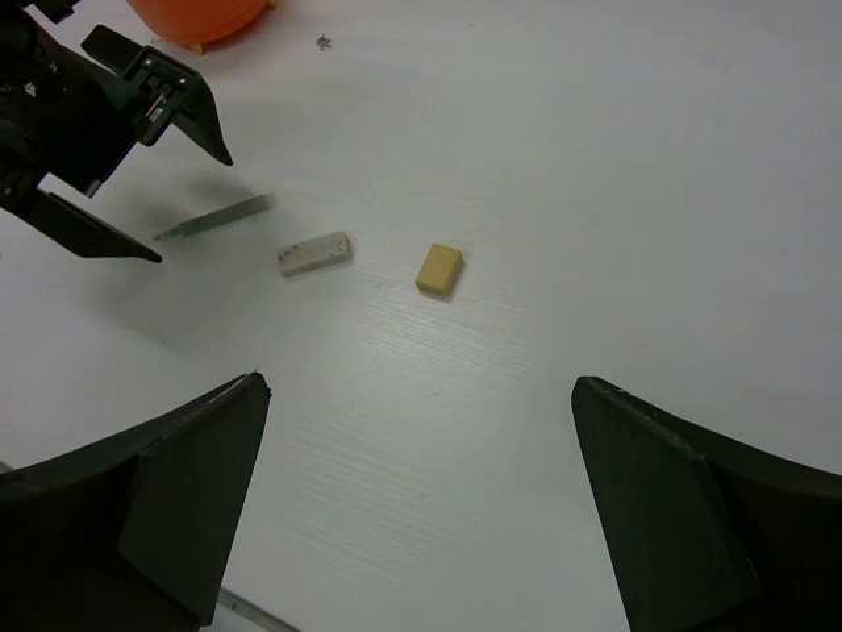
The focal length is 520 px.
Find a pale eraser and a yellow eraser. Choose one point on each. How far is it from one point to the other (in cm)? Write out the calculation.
Pale eraser: pixel (325, 250), depth ~ 37.5 cm
Yellow eraser: pixel (442, 263), depth ~ 35.1 cm
Offset in the image plane ~ 8.4 cm
Depth offset = 37.5 - 35.1 = 2.4 cm
Straight-line distance = sqrt(offset in the image plane**2 + depth offset**2) = sqrt(8.4**2 + 2.4**2) = 8.7 cm
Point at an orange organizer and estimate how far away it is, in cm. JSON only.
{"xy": [191, 23], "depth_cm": 47.1}
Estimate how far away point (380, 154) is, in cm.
41.6
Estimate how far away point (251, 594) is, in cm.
30.1
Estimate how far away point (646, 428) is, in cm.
9.9
